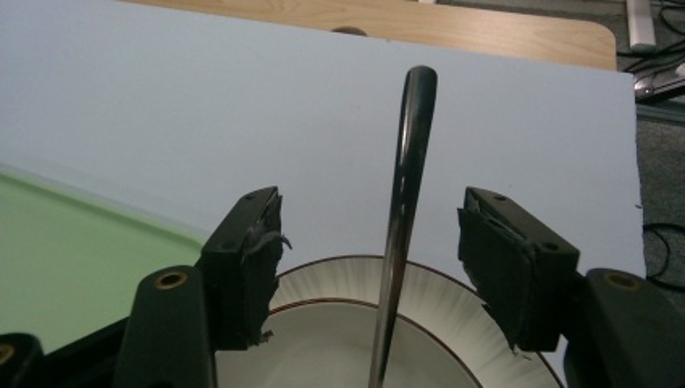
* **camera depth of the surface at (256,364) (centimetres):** 15.1
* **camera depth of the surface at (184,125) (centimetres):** 28.9
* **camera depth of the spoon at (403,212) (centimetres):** 11.2
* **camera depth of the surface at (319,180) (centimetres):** 25.0
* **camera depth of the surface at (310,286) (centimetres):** 17.8
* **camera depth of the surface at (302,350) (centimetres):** 15.6
